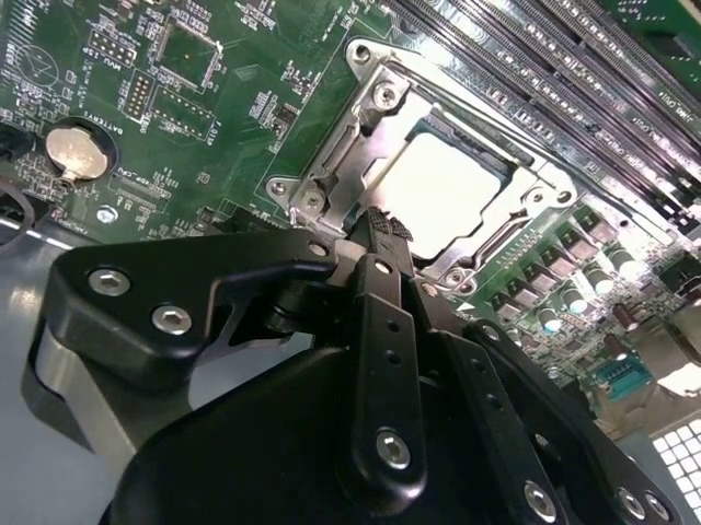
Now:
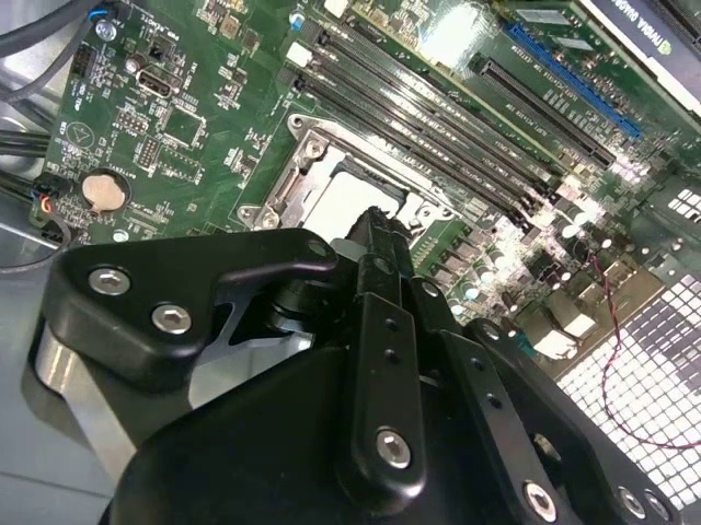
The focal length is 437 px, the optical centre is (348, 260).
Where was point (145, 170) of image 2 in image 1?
[135, 121]
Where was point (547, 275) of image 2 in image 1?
[690, 287]
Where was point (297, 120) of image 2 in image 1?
[361, 50]
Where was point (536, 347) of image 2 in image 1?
[660, 379]
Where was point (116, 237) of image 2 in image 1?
[101, 216]
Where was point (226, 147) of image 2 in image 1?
[252, 89]
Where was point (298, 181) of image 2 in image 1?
[358, 144]
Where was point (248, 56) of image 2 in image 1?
out of view
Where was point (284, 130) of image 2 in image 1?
[340, 66]
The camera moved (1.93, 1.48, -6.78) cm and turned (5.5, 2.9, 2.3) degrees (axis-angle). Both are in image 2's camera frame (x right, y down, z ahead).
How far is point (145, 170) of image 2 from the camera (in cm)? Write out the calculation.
Same point in image 1: (135, 121)
Lens distortion: small
Corrected for the turn = (135, 121) rotated by (-5.5, -2.9, -2.3) degrees = (108, 172)
Parallax in x = 108 − 145 = -37 px
Pixels from centre = 108 − 348 = -240 px
Depth = (focal length × move right − pixels from centre × move ahead) ÷ parallax = (437 × 1.93 − (-240) × (-6.78)) ÷ (-37) = (843.41 − 1627.2) ÷ (-37) = -783.79 ÷ (-37) = 21.2 cm
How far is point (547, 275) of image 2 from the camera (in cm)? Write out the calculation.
Same point in image 1: (690, 287)
Lens distortion: small
Corrected for the turn = (690, 287) rotated by (-5.5, -2.9, -2.3) degrees = (660, 315)
Parallax in x = 660 − 547 = 113 px
Pixels from centre = 660 − 348 = 312 px
Depth = (focal length × move right − pixels from centre × move ahead) ÷ parallax = (437 × 1.93 − 312 × (-6.78)) ÷ 113 = (843.41 − (-2115.36)) ÷ 113 = 2958.77 ÷ 113 = 26.2 cm
